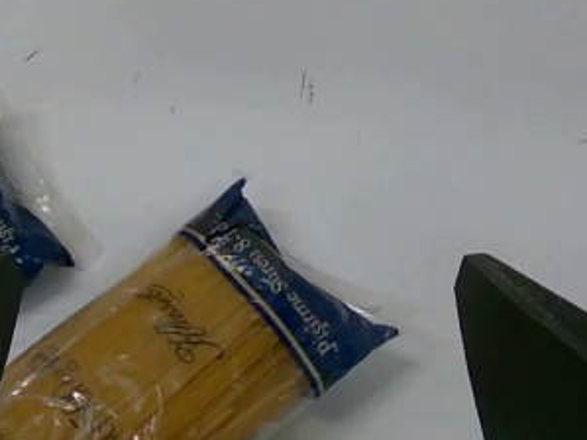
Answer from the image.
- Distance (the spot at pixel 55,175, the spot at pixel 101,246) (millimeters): 37
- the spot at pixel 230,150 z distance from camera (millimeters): 308
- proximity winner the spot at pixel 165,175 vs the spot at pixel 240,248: spot at pixel 240,248
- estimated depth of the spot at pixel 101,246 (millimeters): 281
